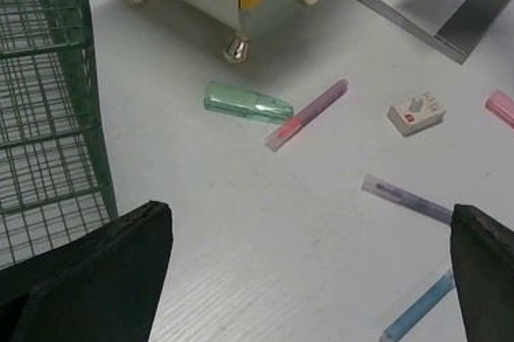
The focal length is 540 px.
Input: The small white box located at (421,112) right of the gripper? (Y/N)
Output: Y
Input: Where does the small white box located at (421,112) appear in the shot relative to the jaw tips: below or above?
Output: above
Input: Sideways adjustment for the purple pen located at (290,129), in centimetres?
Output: 3.2 centimetres left
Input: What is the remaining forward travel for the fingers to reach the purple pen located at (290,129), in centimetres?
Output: 26.1 centimetres
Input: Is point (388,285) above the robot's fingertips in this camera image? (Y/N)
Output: N
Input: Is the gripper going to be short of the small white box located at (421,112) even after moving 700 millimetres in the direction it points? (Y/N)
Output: N
